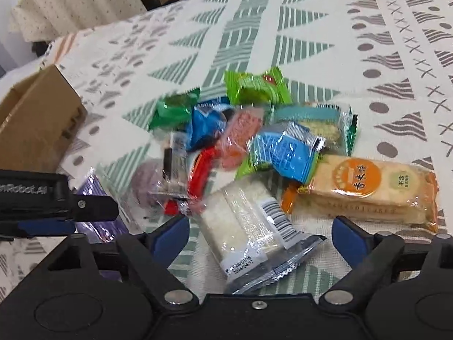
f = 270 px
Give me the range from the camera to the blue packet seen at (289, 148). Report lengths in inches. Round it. Estimated at 7 in.
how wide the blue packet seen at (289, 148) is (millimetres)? Looks like 46 mm.
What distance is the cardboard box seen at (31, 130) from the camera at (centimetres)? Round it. It's roughly 24 cm from the lens.
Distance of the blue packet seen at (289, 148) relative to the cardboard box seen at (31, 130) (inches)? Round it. Straight line: 12 in.
